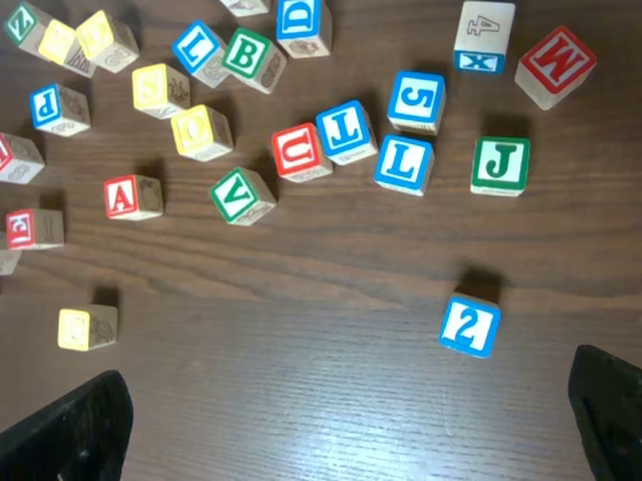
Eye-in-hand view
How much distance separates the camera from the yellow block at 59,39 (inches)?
Looks like 13.7 in.
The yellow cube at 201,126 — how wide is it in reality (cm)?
That'd be about 3.9 cm.
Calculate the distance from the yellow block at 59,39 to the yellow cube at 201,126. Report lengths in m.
About 0.156 m apart.
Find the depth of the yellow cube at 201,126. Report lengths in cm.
About 30.8 cm from the camera.
